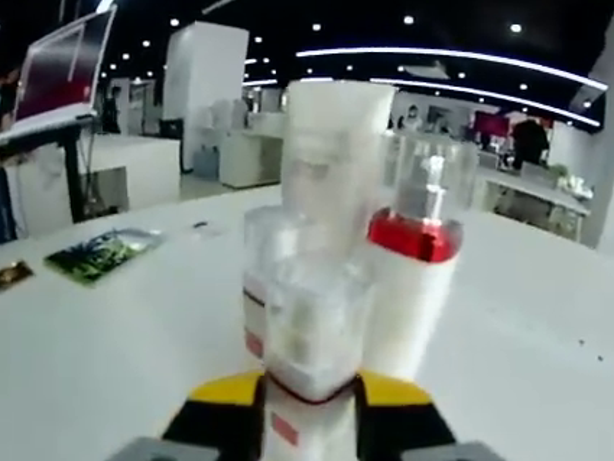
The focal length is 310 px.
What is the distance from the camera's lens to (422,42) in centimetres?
409.8

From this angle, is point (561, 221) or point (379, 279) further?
point (561, 221)

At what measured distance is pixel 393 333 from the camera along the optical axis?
12.2 cm

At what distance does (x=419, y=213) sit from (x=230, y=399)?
0.097 metres

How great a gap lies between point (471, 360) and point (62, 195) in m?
1.933

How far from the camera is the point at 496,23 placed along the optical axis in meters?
2.669

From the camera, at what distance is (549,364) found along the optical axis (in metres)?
0.198

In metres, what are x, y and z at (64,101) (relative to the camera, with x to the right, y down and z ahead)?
(-0.513, -0.278, 0.443)

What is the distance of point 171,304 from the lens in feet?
0.845

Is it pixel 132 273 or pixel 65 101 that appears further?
pixel 65 101

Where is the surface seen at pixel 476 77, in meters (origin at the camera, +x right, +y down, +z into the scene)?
(3.194, -2.939, 4.570)

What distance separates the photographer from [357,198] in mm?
139

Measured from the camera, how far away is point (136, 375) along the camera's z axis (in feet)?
0.563

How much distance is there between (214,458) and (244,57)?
529.3 centimetres

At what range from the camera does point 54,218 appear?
130.6 centimetres

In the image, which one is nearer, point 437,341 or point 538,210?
point 437,341

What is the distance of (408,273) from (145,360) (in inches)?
7.58
